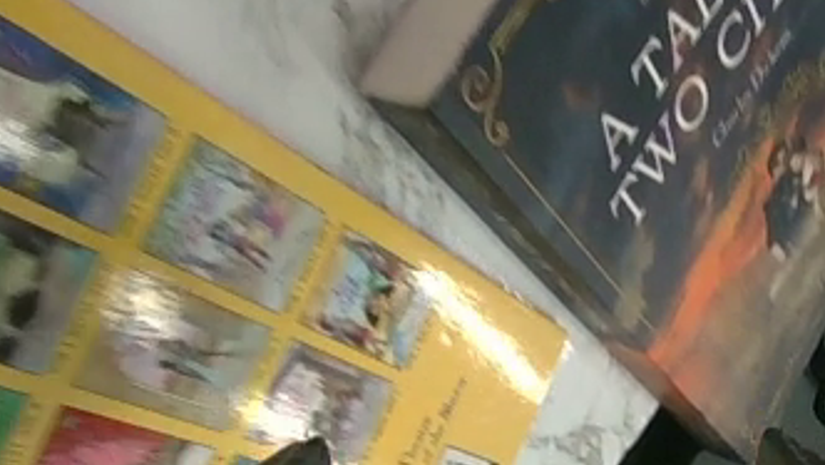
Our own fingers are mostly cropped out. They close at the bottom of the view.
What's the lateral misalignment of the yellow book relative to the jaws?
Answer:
From here, 7.4 cm to the left.
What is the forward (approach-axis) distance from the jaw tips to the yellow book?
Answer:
1.6 cm along the approach axis.
